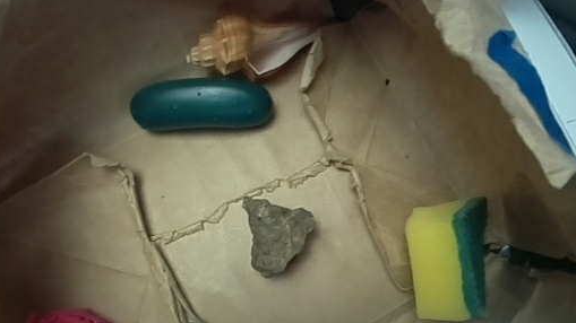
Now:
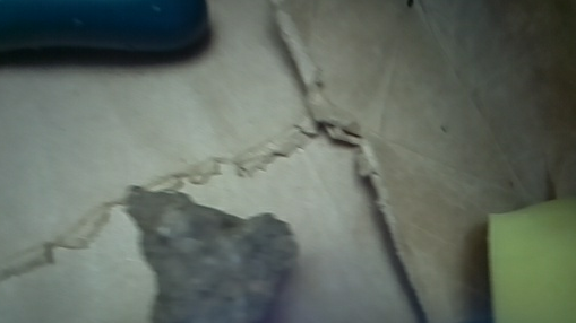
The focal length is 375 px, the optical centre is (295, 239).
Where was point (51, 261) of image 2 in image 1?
[203, 229]
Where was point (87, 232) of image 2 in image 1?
[218, 215]
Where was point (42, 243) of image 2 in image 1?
[199, 220]
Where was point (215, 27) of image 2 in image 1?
[277, 109]
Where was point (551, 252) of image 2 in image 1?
[432, 225]
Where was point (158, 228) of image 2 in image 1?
[257, 214]
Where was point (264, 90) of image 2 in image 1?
[302, 142]
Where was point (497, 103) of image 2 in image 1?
[439, 140]
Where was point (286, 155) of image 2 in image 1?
[314, 176]
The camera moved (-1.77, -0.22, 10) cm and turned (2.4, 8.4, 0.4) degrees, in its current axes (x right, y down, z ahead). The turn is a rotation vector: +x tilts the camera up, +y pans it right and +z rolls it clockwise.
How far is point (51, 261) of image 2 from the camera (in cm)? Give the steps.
Same point in image 1: (203, 229)
Lens distortion: too large to triangulate
Estimated depth ≈ 8.9 cm
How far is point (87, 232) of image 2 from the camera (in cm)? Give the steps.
Same point in image 1: (218, 215)
Lens distortion: small
Without the rotation = (218, 215) rotated by (-2.4, -8.4, -0.4) degrees = (159, 231)
Disparity in x = 159 − 87 = 72 px
Pixels from centre = 159 − 295 = -136 px
Depth = (focal length × move right − pixels from centre × move ahead) ÷ disparity = (375 × (-1.77) − (-136) × 10) ÷ 72 = (-663.75 − (-1360)) ÷ 72 = 696.25 ÷ 72 = 9.7 cm
